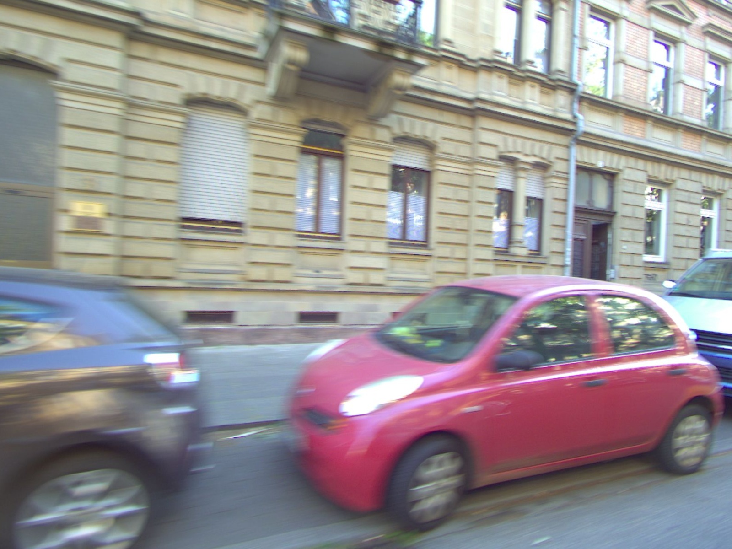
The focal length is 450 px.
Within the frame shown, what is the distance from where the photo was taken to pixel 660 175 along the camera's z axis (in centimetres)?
1229

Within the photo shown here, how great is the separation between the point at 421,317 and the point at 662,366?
1869 mm

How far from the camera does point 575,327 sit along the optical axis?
3.61 meters

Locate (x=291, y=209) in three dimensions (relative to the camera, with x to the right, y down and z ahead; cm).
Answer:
(-133, -111, 803)

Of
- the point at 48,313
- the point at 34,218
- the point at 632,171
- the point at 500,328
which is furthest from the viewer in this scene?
the point at 632,171

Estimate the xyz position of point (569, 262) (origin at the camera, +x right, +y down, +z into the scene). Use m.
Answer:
(5.11, -0.28, 11.31)

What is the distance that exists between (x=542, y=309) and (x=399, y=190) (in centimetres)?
793

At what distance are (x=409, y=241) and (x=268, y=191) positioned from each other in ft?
10.1

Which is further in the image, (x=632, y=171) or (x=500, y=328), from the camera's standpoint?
(x=632, y=171)

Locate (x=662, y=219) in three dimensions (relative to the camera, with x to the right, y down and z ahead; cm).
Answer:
(827, -147, 1262)

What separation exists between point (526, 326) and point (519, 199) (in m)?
6.66

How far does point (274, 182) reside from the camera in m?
7.86

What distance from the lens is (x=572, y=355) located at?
3.44 m

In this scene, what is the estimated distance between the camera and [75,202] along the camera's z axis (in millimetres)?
6507

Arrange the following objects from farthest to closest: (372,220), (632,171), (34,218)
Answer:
(632,171), (372,220), (34,218)

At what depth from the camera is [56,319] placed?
224cm

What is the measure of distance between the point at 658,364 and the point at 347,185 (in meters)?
6.07

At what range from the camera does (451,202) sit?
371 inches

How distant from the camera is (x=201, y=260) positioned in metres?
7.48

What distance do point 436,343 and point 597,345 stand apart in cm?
117

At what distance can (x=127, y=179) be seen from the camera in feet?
22.6

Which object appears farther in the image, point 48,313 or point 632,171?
point 632,171

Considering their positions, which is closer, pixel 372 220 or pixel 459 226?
pixel 372 220
